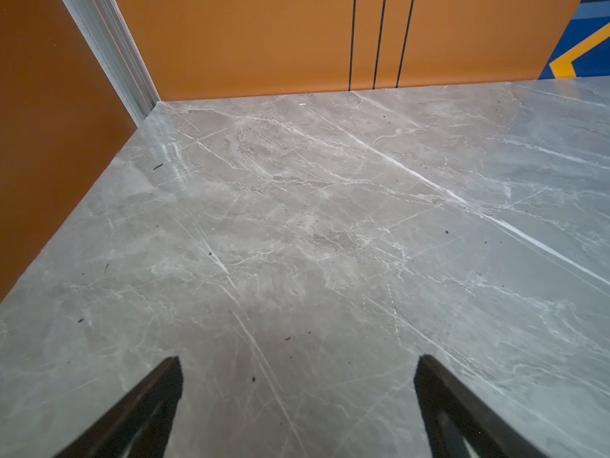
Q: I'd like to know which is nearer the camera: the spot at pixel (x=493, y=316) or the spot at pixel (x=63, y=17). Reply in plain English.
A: The spot at pixel (x=493, y=316) sits closer.
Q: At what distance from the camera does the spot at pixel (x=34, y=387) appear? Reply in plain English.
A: Estimated at 16.7 centimeters.
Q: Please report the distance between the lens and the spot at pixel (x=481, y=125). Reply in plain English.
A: About 30.0 centimeters.
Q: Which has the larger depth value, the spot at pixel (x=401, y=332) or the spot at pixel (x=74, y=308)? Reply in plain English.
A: The spot at pixel (x=74, y=308) is deeper.
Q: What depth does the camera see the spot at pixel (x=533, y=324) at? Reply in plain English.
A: The camera is 16.9 centimeters from the spot at pixel (x=533, y=324).
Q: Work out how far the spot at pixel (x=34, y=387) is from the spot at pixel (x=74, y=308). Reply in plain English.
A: I get 5.2 centimeters.
